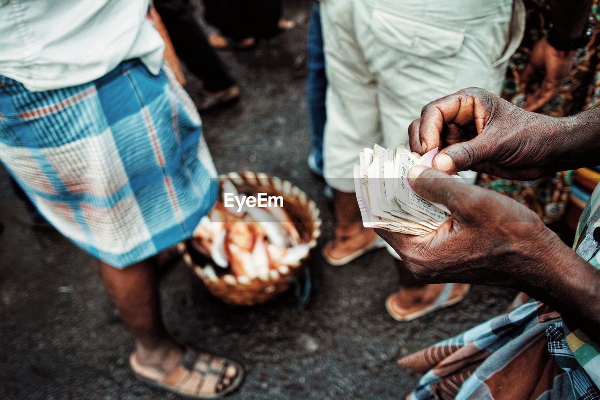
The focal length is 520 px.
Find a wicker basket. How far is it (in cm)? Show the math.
Pixel: (284, 273)
Opposite edges: (228, 303), (297, 187)
Span in pixels = sqrt((297 - 228)^2 + (303 - 187)^2) = 135 px
Physical span: about 34.0 cm
Depth = focal length * physical span / span in pixels = 520 * 34.0 / 135 = 131.0 cm
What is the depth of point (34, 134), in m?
0.839
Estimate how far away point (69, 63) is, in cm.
80.2
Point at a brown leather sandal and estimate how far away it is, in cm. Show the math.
Pixel: (191, 375)
Opposite edges: (134, 372), (243, 378)
Span in pixels = sqrt((243 - 134)^2 + (378 - 372)^2) = 109 px
Physical span: about 25.7 cm
Depth = focal length * physical span / span in pixels = 520 * 25.7 / 109 = 122.6 cm
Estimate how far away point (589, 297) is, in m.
0.593
